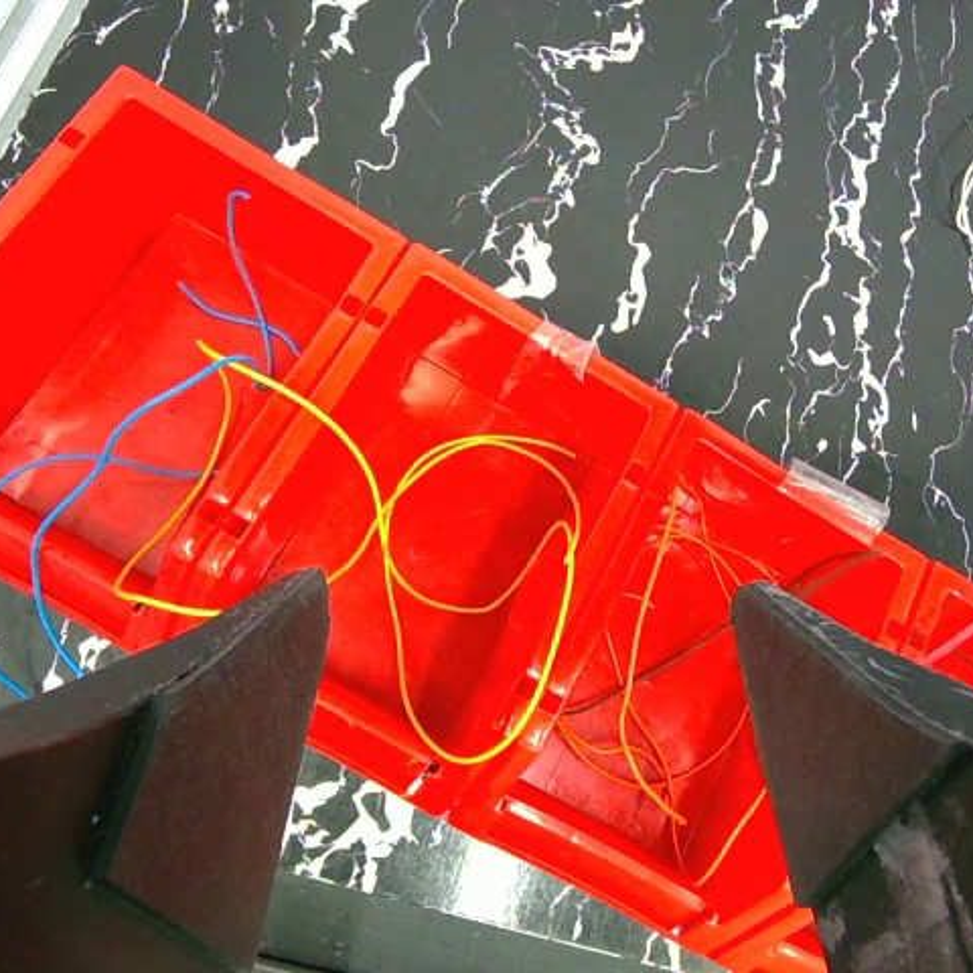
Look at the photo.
<question>How far off is the red plastic bin at column 53, row 323 from the hand's fingertips?</question>
<answer>268mm</answer>
